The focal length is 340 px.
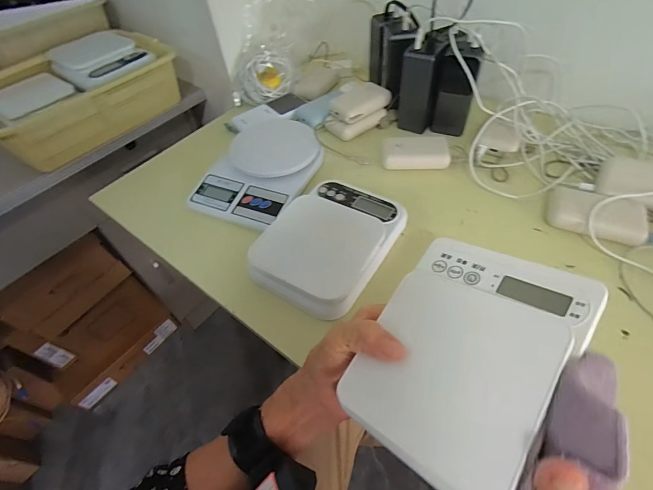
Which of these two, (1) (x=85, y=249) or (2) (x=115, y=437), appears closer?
(1) (x=85, y=249)

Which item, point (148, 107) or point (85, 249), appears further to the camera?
point (85, 249)

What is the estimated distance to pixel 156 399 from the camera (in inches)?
44.21

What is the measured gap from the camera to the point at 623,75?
22.79 inches

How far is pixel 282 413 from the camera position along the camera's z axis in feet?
0.985

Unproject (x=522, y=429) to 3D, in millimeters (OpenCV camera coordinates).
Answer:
(114, 107, 199)

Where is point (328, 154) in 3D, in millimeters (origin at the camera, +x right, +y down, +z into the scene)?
(3, -148, 559)

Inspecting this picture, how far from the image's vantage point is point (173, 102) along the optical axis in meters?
0.732

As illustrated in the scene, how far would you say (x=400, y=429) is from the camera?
0.230 meters

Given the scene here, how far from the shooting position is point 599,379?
0.691 feet

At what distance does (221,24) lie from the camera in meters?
0.631

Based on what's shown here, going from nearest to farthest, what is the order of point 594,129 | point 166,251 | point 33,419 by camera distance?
1. point 594,129
2. point 166,251
3. point 33,419

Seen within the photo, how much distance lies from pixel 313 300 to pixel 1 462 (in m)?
1.163

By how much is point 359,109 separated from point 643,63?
0.469 metres

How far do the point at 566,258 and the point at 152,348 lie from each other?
1223 mm

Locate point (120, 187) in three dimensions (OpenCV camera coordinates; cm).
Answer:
(-36.5, -10.2, 60.5)

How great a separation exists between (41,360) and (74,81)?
0.824 metres

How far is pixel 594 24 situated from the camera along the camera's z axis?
0.572 metres

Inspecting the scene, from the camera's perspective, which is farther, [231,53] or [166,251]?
[166,251]

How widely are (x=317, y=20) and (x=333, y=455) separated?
0.831 meters

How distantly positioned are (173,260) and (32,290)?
0.316m

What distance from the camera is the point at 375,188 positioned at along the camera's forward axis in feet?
1.685

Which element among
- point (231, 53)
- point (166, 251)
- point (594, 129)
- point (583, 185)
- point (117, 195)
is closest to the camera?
point (583, 185)
